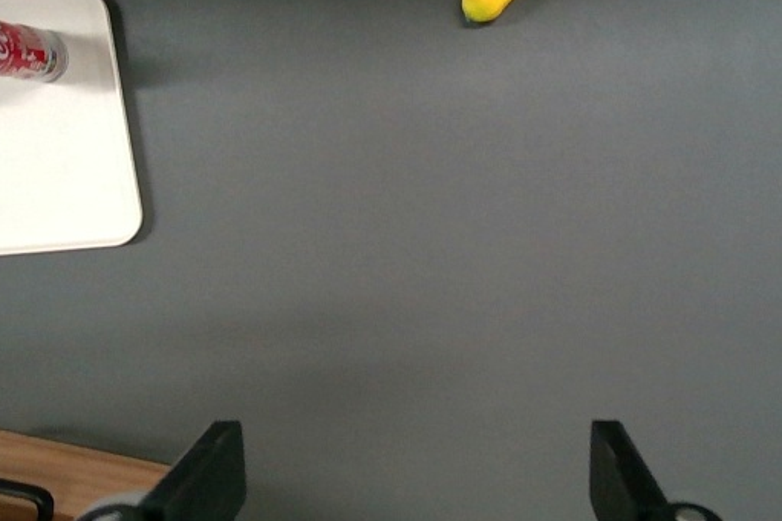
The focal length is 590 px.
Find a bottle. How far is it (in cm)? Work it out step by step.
Position in the image: (5, 48)
Opposite edges: (4, 76), (10, 24)
Apparent span = √((10 − 4)² + (76 − 24)²) = 52 px
Real span ≈ 4.6 cm
Distance from the camera = focal length × real span / apparent span = 590 × 4.6 / 52 = 52.2 cm
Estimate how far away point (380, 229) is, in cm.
63.1
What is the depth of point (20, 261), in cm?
63.1
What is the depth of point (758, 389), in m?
0.669
